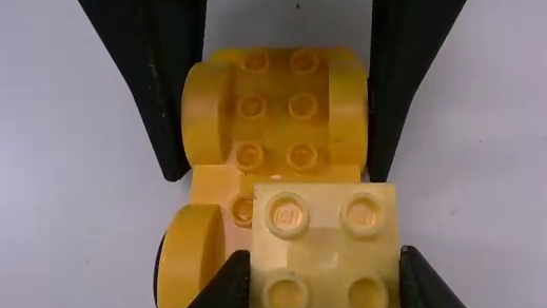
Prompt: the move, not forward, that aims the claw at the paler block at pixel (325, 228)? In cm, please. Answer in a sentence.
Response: The end effector points straight at the paler block after shifting 0.0 centimetres right and 1.2 centimetres up.

